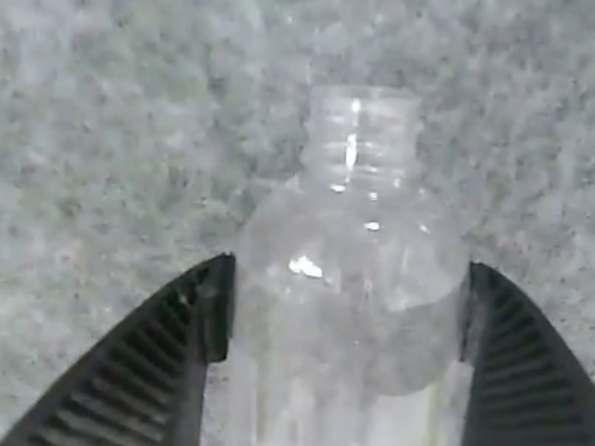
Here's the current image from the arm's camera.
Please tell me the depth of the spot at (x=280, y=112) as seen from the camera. approx. 0.125 m
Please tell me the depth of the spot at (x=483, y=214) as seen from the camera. approx. 0.136 m
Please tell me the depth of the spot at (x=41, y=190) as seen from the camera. approx. 0.128 m
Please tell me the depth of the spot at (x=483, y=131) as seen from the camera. approx. 0.129 m
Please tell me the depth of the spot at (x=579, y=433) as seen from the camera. approx. 0.087 m
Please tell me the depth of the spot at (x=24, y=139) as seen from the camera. approx. 0.125 m
